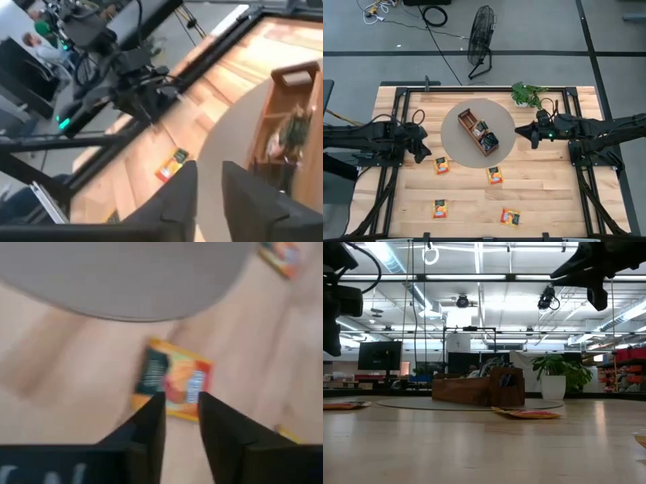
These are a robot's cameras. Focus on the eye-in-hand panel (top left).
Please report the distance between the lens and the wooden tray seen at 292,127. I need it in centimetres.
29.4 centimetres.
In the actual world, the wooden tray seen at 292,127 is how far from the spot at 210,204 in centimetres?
17.5 centimetres.
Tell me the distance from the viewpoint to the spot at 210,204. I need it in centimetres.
38.7 centimetres.
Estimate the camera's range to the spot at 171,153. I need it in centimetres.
54.2 centimetres.
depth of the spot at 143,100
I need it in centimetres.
52.1 centimetres.
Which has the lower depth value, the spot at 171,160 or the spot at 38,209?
The spot at 171,160.
